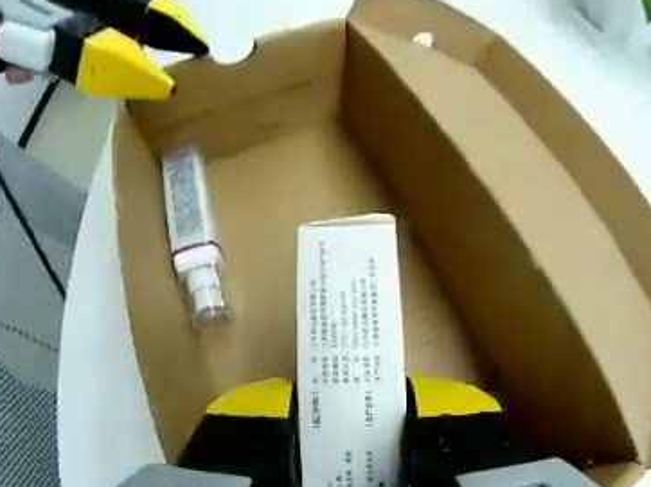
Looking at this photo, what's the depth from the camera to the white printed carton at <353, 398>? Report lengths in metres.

0.090 metres

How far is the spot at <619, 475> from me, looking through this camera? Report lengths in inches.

3.6 inches

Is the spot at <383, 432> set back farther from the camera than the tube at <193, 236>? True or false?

False

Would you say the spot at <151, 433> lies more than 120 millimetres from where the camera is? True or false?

True

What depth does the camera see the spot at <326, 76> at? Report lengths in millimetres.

243 millimetres

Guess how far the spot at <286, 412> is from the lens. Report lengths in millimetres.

88 millimetres

